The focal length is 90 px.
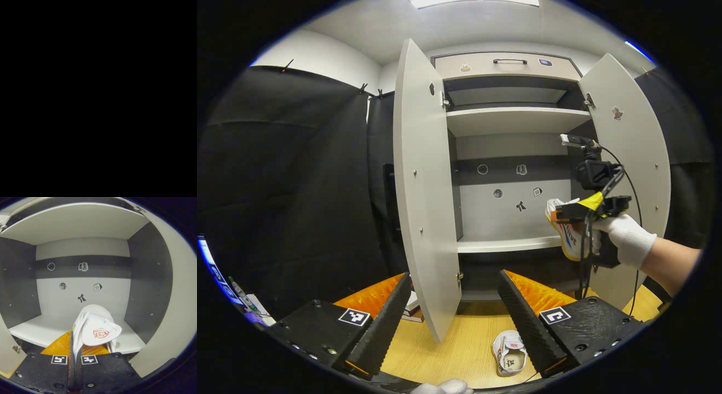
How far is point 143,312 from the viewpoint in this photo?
0.289 meters

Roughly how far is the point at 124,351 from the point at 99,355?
19.3 cm

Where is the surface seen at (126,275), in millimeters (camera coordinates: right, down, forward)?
(144, -110, 412)

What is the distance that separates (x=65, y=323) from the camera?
14.62 inches

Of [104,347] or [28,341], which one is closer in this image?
[104,347]

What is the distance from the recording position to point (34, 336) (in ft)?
0.680

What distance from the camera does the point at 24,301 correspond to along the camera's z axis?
29.6cm

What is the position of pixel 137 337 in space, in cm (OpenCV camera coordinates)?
(16.3, 17.0, 27.5)

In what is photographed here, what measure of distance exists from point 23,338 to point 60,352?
0.825 ft

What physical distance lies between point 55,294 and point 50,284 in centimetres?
6.4

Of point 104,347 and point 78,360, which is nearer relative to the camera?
point 78,360

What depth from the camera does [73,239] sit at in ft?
1.148

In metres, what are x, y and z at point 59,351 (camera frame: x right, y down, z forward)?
(-0.037, 0.070, 0.069)

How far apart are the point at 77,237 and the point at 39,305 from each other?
482mm

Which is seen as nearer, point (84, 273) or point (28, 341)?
point (28, 341)

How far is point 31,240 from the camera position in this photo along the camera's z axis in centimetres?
24.4

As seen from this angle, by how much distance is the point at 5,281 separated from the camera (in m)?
0.170

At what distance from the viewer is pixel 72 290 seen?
417 mm

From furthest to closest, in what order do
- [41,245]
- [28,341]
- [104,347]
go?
[41,245]
[28,341]
[104,347]

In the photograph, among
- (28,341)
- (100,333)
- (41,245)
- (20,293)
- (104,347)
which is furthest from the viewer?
(41,245)

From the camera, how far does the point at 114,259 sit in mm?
390

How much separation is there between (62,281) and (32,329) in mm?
294

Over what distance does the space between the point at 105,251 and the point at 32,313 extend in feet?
1.700
